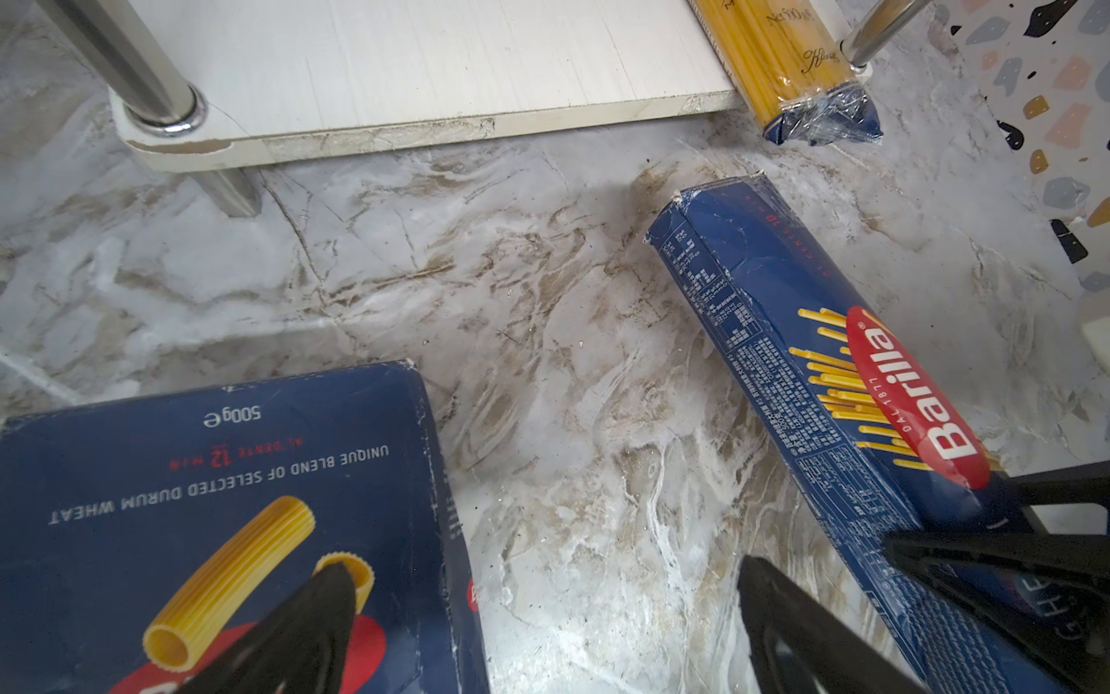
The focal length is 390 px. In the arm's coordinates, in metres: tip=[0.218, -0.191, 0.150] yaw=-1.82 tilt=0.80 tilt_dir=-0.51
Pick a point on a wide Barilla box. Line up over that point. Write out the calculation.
Wide Barilla box: at (210, 480)
Going straight down, the gripper lands at: (486, 528)
Offset right in the image ≈ -0.108 m
Offset up in the image ≈ 0.023 m
Image right, in the arm's axes = (cos(yaw), sin(yaw)) = (cos(-1.82), sin(-1.82)) = (-0.247, -0.969)
Image up, in the arm's axes = (-sin(yaw), cos(yaw)) = (0.969, -0.247)
Move = offset right · image right + offset up · image up = -0.108 · (-0.247, -0.969) + 0.023 · (0.969, -0.247) = (0.049, 0.099) m
Goal = tip + move = (0.218, -0.191) + (0.049, 0.099) = (0.267, -0.092) m
Distance to move = √(0.049² + 0.099²) = 0.110 m
Lined up before moving (within 0.02 m)? 0.110 ≥ 0.02, so no
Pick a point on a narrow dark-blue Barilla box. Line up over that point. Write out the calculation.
Narrow dark-blue Barilla box: at (811, 372)
Going straight down, the gripper lands at: (486, 528)
Offset right in the image ≈ 0.139 m
Offset up in the image ≈ 0.069 m
Image right, in the arm's axes = (cos(yaw), sin(yaw)) = (cos(-1.82), sin(-1.82)) = (-0.247, -0.969)
Image up, in the arm's axes = (-sin(yaw), cos(yaw)) = (0.969, -0.247)
Move = offset right · image right + offset up · image up = 0.139 · (-0.247, -0.969) + 0.069 · (0.969, -0.247) = (0.033, -0.152) m
Goal = tip + move = (0.218, -0.191) + (0.033, -0.152) = (0.251, -0.343) m
Distance to move = √(0.033² + (-0.152)²) = 0.156 m
Lined up before moving (within 0.02 m)? 0.156 ≥ 0.02, so no
